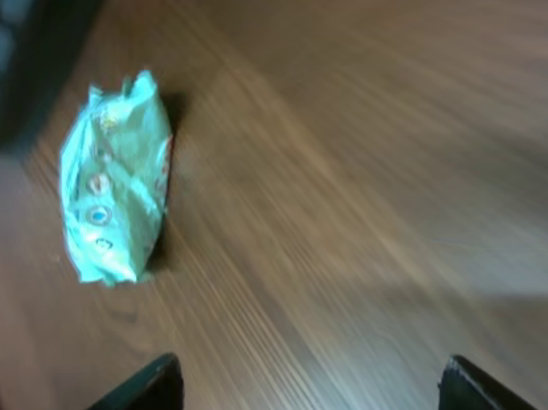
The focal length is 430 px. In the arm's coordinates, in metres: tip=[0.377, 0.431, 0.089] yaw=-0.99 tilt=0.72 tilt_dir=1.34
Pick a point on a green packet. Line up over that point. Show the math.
Green packet: pixel (118, 145)
Going straight down, the gripper lands at: (426, 321)
Offset right in the image ≈ -0.158 m
Offset up in the image ≈ 0.085 m
Image right, in the arm's axes = (cos(yaw), sin(yaw)) = (cos(-0.99), sin(-0.99)) = (0.549, -0.836)
Image up, in the arm's axes = (-sin(yaw), cos(yaw)) = (0.836, 0.549)
Move = offset right × image right + offset up × image up = -0.158 × (0.549, -0.836) + 0.085 × (0.836, 0.549) = (-0.016, 0.179) m
Target = tip + move = (0.377, 0.431) + (-0.016, 0.179) = (0.361, 0.610) m
Distance to move = √((-0.016)² + 0.179²) = 0.180 m
Already lined up (within 0.02 m)? 0.180 ≥ 0.02, so no
